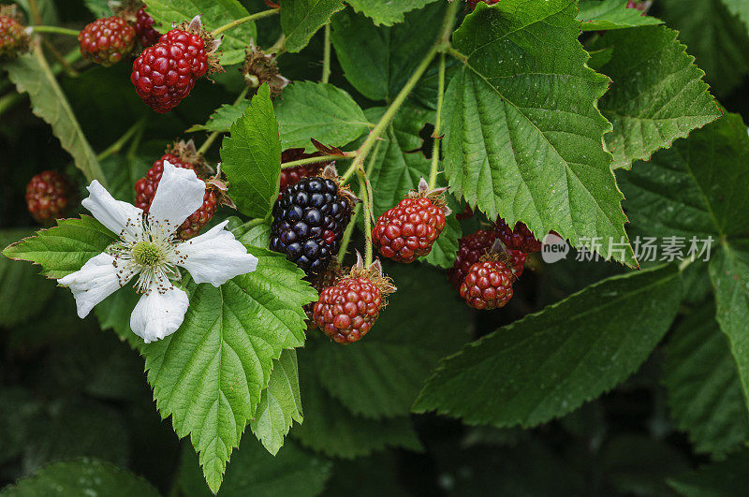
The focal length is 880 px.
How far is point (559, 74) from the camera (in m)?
0.185
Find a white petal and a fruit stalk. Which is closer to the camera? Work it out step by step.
White petal: pixel (215, 256), depth ≈ 17.5 cm
Fruit stalk: pixel (437, 125), depth ≈ 19.5 cm
Compare the depths: 17.5 < 19.5
Answer: white petal
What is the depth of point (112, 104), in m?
0.243
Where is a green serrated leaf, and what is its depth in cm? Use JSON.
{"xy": [557, 353], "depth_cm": 22.9}
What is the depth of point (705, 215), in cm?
23.5
